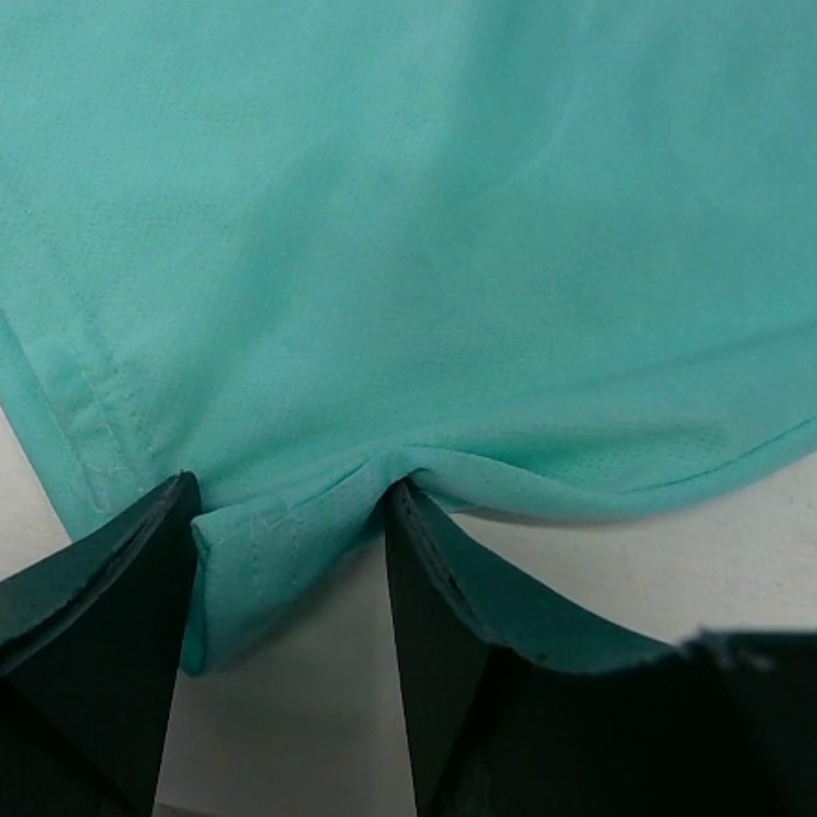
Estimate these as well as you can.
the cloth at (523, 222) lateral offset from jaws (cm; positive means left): -5
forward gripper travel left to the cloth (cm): 5
